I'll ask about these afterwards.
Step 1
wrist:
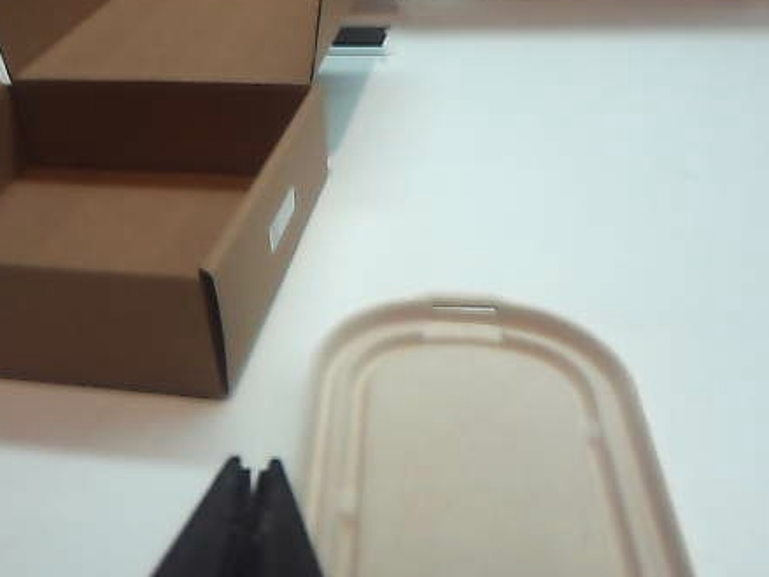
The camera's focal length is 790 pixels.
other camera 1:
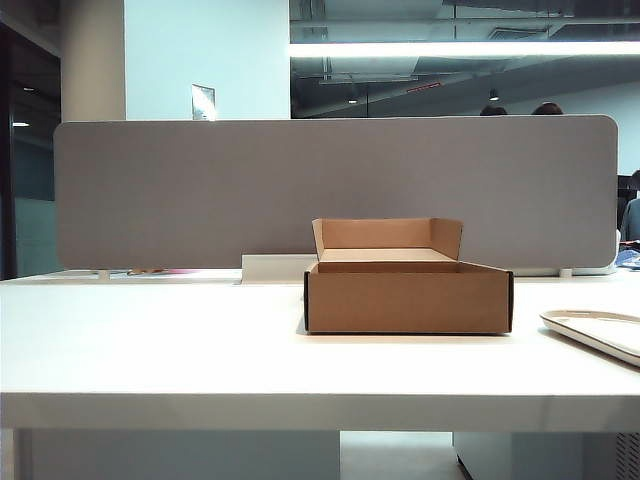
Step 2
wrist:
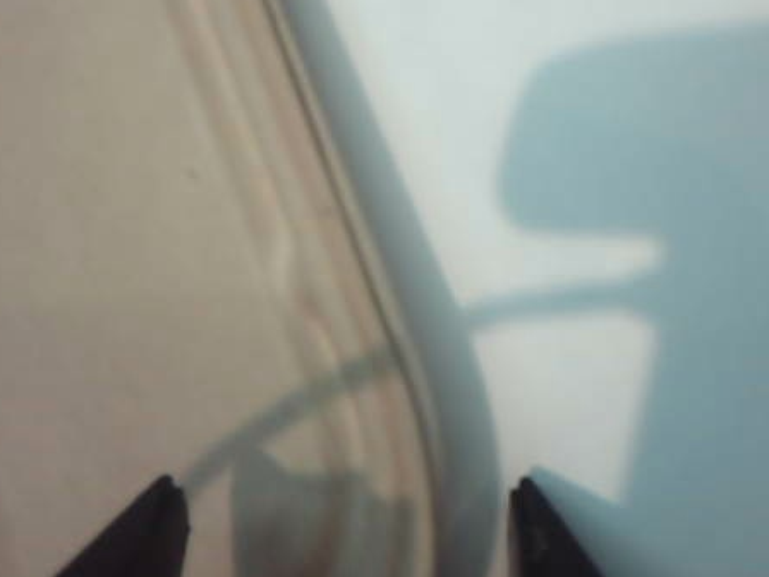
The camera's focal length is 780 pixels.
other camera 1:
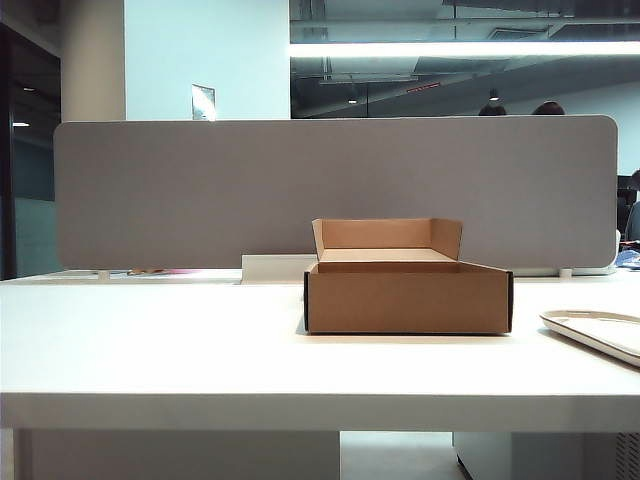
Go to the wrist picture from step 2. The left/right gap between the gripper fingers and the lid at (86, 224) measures 0.06 m to the left.
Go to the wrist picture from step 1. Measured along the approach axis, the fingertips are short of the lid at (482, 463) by 0.13 m.
